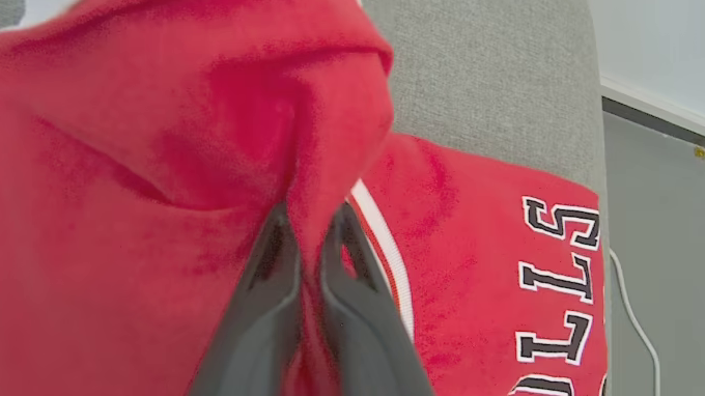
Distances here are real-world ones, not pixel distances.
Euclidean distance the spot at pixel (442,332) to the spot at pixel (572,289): 87 mm
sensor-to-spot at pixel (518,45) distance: 338 mm
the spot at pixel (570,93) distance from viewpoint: 351 mm
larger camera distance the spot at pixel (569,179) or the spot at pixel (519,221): the spot at pixel (569,179)
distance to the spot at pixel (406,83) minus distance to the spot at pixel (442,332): 38 mm
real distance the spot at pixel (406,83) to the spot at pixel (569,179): 127 mm
